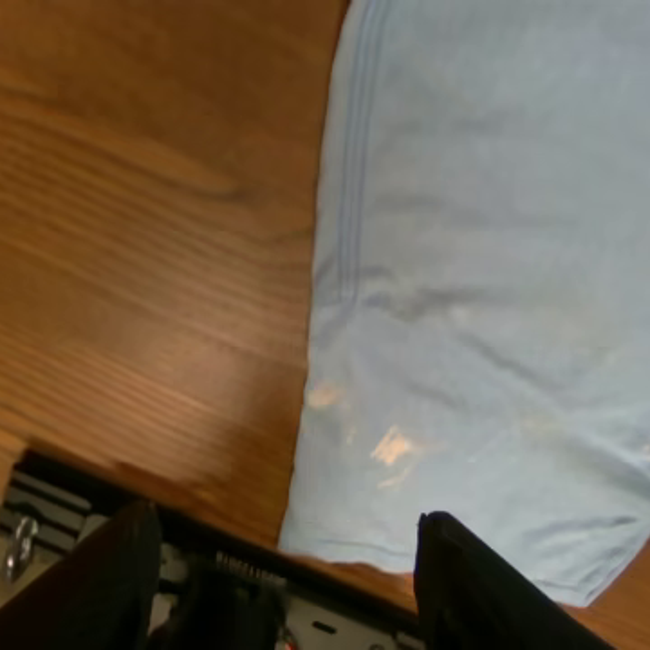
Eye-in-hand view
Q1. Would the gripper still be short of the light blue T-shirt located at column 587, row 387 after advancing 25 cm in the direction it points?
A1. Nope

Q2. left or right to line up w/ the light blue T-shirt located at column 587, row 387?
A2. Right

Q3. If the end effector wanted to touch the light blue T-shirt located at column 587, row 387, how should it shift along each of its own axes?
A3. Right by 14.9 cm, down by 8.4 cm, forward by 18.0 cm

